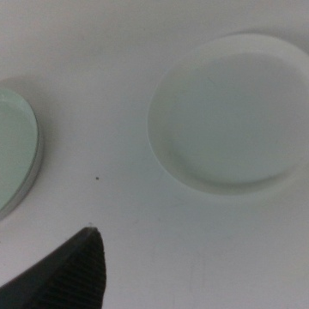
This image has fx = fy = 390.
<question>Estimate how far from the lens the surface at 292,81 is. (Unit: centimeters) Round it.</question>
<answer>39</answer>
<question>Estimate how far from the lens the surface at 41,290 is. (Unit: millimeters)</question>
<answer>84</answer>
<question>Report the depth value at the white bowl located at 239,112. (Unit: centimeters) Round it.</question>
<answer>40</answer>
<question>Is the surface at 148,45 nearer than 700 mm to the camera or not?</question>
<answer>yes</answer>
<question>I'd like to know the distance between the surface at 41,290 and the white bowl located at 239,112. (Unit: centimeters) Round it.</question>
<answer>34</answer>
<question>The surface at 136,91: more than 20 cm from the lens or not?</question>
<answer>yes</answer>
